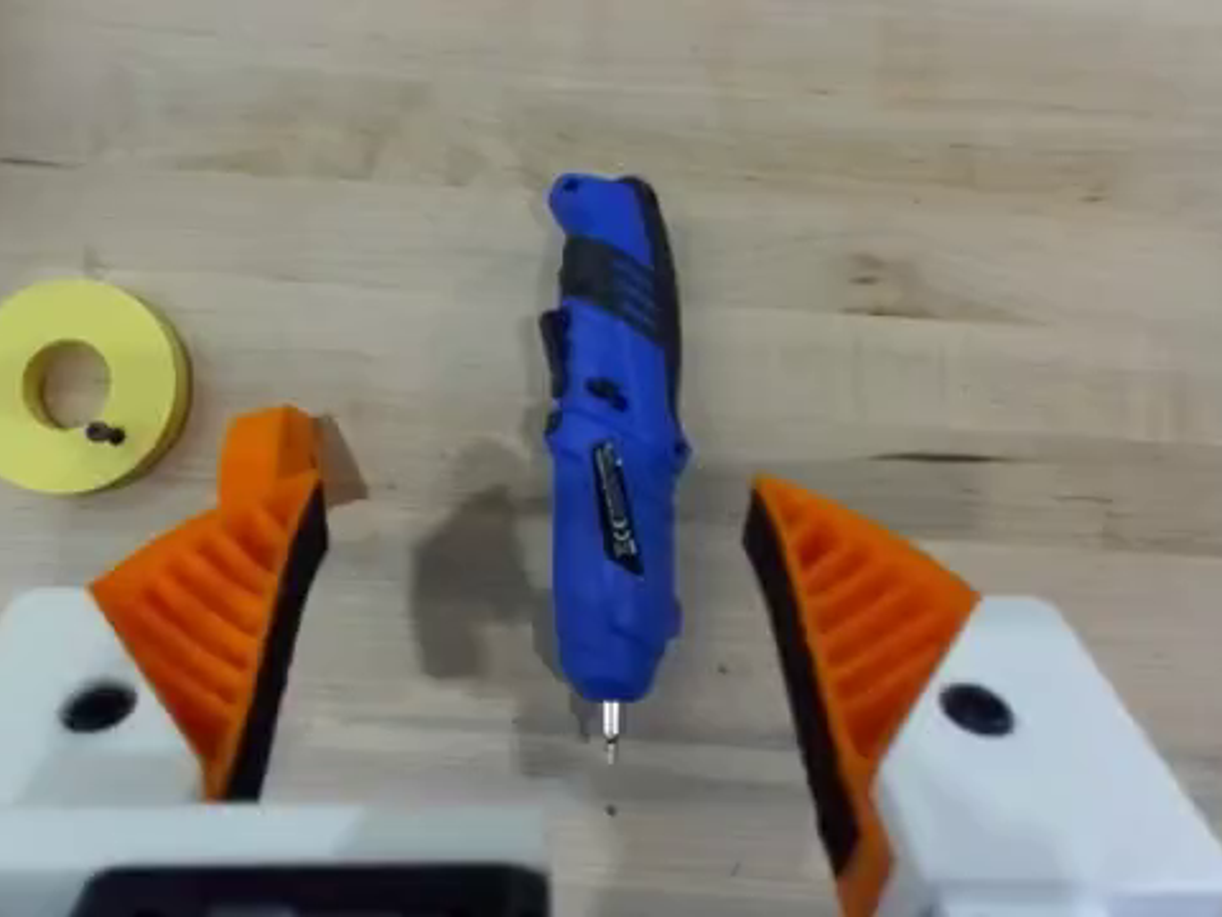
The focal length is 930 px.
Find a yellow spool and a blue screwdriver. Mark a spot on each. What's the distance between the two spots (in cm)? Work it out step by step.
Yellow spool: pixel (47, 457), depth ≈ 37.7 cm
Blue screwdriver: pixel (612, 329), depth ≈ 35.8 cm
Offset in the image plane ≈ 23.2 cm
Depth offset = 37.7 − 35.8 = 1.9 cm
Straight-line distance = √(offset in the image plane² + depth offset²) = √(23.2² + 1.9²) = 23.3 cm
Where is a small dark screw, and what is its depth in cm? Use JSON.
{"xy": [103, 434], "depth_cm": 36.4}
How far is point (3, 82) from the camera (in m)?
0.408
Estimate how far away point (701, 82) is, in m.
0.406
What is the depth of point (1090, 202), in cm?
40.0
